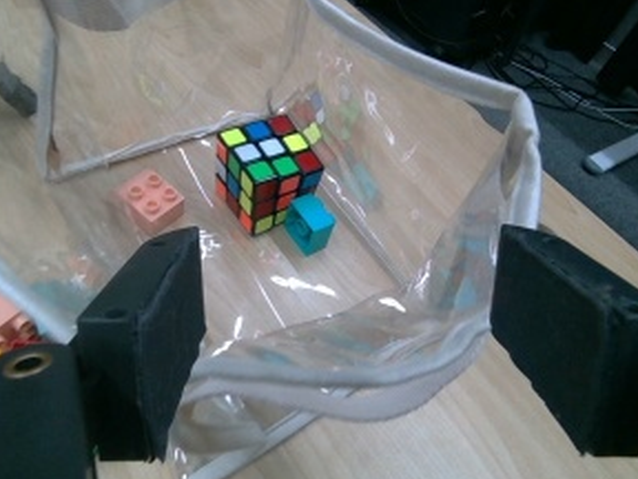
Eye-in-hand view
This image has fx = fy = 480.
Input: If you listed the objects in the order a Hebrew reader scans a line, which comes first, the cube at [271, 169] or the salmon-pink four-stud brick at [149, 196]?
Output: the cube
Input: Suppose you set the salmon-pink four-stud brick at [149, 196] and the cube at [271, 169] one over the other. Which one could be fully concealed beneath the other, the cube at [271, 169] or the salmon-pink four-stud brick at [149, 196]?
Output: the salmon-pink four-stud brick
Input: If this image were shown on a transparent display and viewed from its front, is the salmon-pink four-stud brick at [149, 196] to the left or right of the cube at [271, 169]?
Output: left
